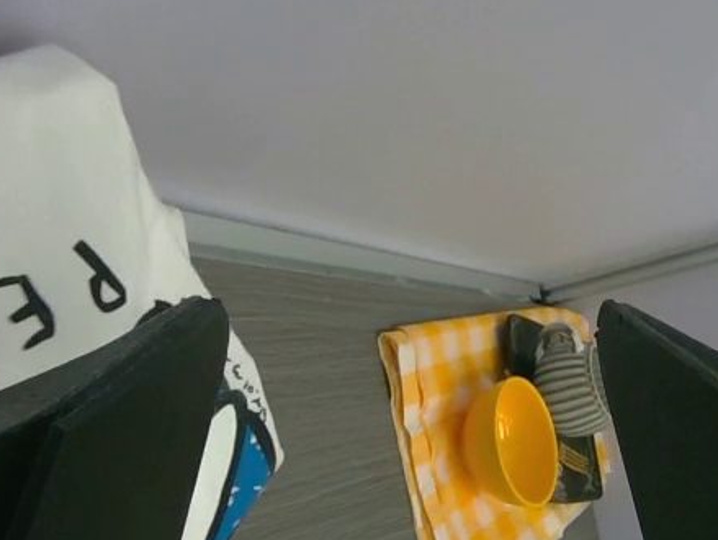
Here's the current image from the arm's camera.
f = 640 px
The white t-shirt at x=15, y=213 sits 216 mm from the camera.
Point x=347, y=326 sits 515 mm from the camera.
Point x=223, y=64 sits 280 mm from the camera.
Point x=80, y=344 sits 231 mm from the camera.
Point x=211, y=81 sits 291 mm from the camera.
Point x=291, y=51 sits 276 mm from the camera.
